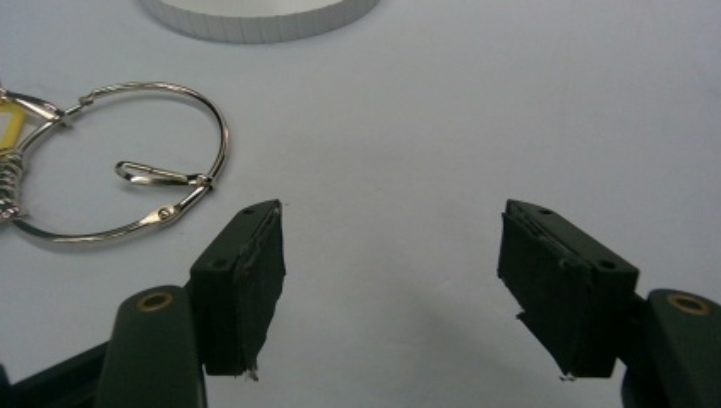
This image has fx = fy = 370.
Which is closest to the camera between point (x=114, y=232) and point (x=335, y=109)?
The nearer one is point (x=114, y=232).
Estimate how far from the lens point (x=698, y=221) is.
Roughly 15.3 cm from the viewpoint.
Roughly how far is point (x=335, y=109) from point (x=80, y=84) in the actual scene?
approx 13.1 cm
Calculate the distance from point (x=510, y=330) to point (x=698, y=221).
Roughly 10.0 cm in a straight line.
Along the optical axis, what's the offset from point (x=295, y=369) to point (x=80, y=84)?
My estimate is 6.9 cm.
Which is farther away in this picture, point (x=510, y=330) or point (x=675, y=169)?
The more distant is point (x=675, y=169).
